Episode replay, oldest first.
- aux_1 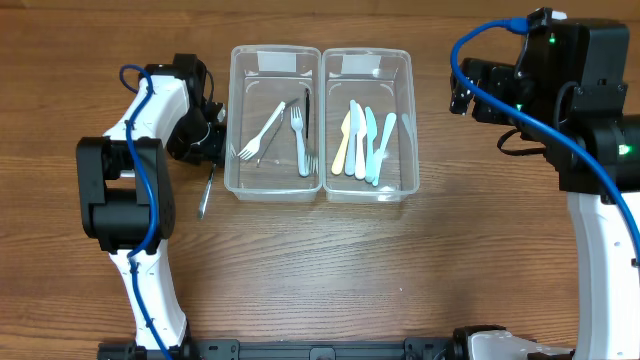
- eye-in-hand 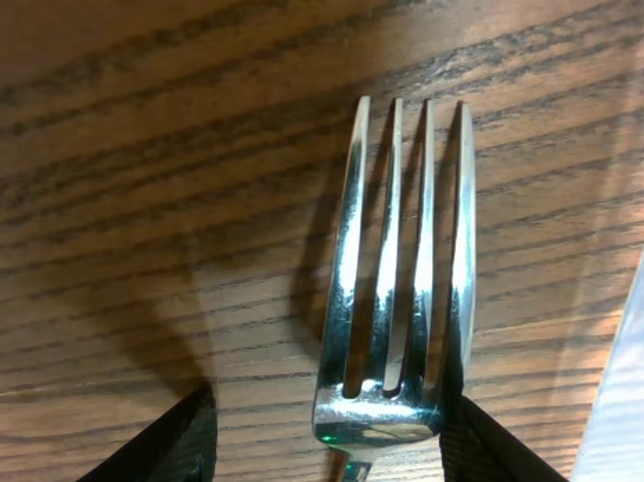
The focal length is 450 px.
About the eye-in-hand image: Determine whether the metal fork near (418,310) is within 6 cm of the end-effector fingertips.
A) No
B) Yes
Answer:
B
